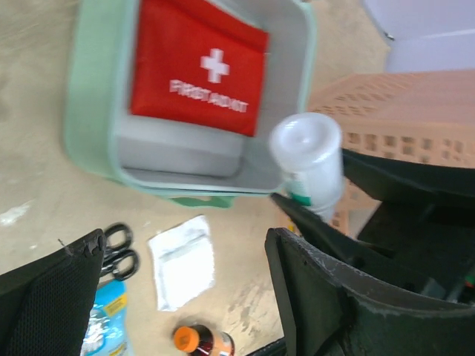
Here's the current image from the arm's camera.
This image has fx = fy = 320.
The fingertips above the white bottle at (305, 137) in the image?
no

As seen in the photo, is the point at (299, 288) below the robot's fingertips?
yes

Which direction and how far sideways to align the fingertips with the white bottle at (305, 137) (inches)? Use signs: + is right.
+2.8

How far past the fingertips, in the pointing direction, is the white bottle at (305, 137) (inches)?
3.2

